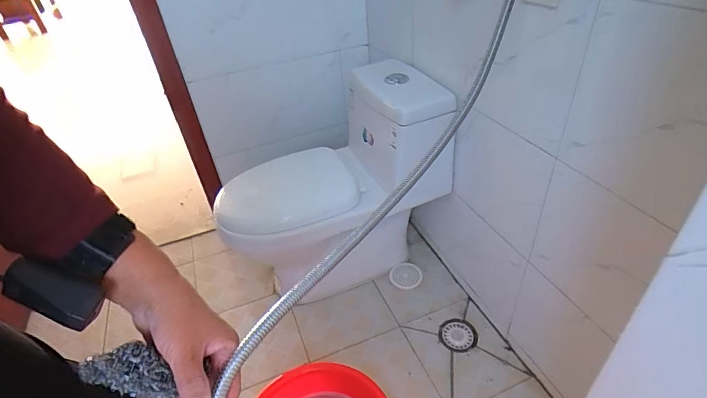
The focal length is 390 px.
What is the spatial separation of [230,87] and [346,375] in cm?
101.6

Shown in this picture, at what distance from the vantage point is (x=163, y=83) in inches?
52.96

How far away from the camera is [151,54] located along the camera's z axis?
4.195ft

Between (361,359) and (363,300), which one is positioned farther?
(363,300)

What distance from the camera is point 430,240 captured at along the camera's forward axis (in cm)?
143.1

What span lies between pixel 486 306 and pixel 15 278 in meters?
1.184

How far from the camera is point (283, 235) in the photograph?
106.8cm

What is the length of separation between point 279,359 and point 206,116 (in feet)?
2.870

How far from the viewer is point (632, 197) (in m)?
0.673

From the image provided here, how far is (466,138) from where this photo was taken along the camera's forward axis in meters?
1.059

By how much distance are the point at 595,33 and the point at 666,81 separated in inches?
5.18

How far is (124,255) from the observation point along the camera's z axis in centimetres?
34.3

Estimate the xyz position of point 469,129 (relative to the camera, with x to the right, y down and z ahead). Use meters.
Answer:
(0.302, -0.183, 1.025)

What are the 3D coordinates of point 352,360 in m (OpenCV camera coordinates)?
(-0.002, 0.478, 1.160)

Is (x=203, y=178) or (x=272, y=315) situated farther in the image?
(x=203, y=178)

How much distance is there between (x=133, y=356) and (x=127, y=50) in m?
1.285

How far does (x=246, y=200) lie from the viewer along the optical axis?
1361mm

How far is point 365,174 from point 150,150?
0.886 m

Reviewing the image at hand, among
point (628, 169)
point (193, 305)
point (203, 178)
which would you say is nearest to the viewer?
point (193, 305)

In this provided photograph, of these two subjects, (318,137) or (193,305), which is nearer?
(193,305)

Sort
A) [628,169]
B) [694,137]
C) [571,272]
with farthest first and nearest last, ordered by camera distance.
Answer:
1. [571,272]
2. [628,169]
3. [694,137]

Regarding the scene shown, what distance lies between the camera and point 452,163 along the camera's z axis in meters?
1.125

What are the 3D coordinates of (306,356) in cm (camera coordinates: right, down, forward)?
(-14.3, 48.1, 120.0)
